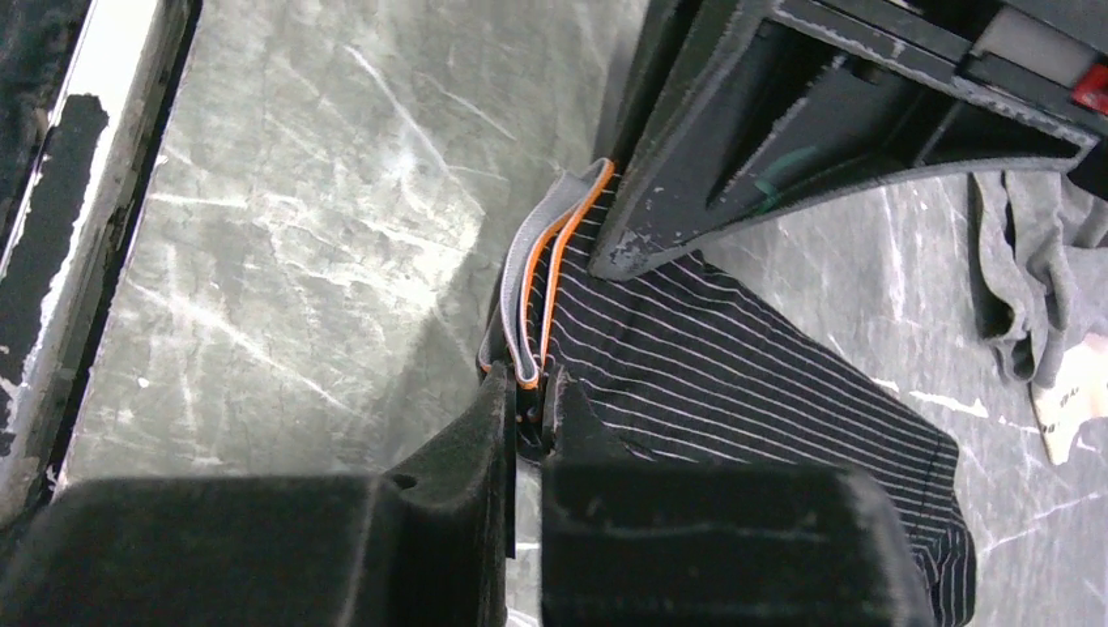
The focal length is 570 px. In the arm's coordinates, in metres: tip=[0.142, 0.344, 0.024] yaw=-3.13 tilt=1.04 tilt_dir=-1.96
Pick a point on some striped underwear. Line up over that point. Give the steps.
Striped underwear: at (714, 385)
Where the gripper would land: (510, 377)
Offset right in the picture: about 0.080 m
Offset up in the picture: about -0.006 m
Picture right, in the arm's axes = (cos(yaw), sin(yaw)) = (cos(-3.13), sin(-3.13)) = (-1.000, -0.012)
Picture up, in the arm's axes = (-sin(yaw), cos(yaw)) = (0.012, -1.000)
Move = offset right * picture right + offset up * picture up = 0.080 * (-1.000, -0.012) + (-0.006) * (0.012, -1.000) = (-0.080, 0.005) m
Goal = tip + move = (0.142, 0.344) + (-0.080, 0.005) = (0.062, 0.349) m
Distance to move = sqrt((-0.080)^2 + 0.005^2) = 0.080 m
Lined up already (within 0.02 m)? 0.080 >= 0.02, so no
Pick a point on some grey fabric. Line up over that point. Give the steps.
Grey fabric: at (1044, 221)
Where the gripper would land: (510, 377)
Offset right in the picture: about 0.372 m
Offset up in the picture: about 0.086 m
Picture right, in the arm's axes = (cos(yaw), sin(yaw)) = (cos(-3.13), sin(-3.13)) = (-1.000, -0.012)
Picture up, in the arm's axes = (-sin(yaw), cos(yaw)) = (0.012, -1.000)
Move = offset right * picture right + offset up * picture up = 0.372 * (-1.000, -0.012) + 0.086 * (0.012, -1.000) = (-0.371, -0.090) m
Goal = tip + move = (0.142, 0.344) + (-0.371, -0.090) = (-0.229, 0.254) m
Distance to move = sqrt((-0.371)^2 + (-0.090)^2) = 0.382 m
Lined up already (within 0.02 m)? 0.382 >= 0.02, so no
